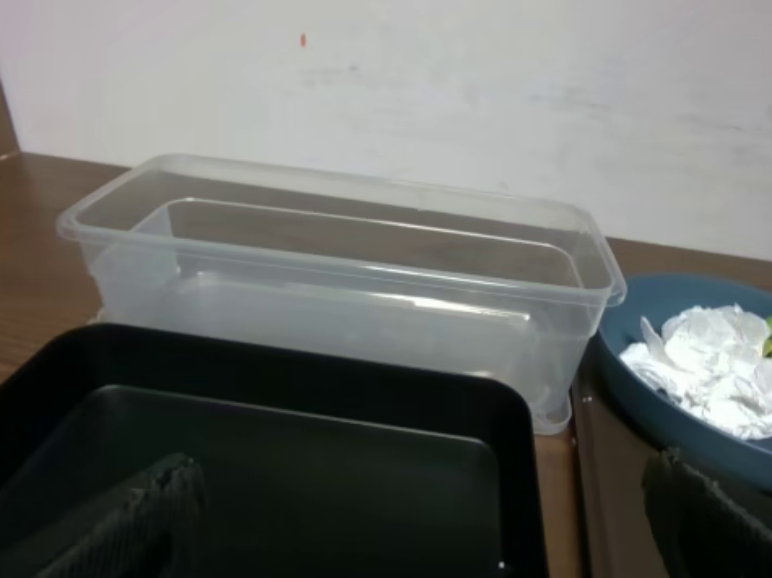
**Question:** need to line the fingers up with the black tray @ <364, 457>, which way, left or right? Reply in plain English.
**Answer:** Easy: left.

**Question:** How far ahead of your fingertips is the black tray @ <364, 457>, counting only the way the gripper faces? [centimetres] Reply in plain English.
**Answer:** 15.7 cm from the fingertips.

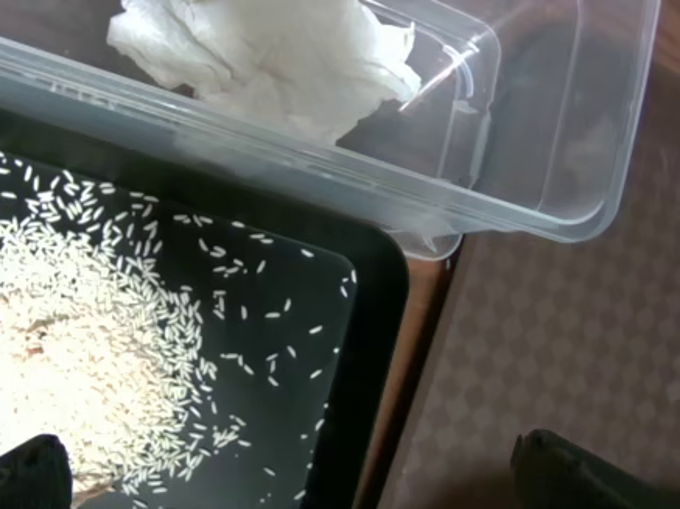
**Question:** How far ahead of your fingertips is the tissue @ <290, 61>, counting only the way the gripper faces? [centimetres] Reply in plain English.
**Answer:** 18.5 cm from the fingertips.

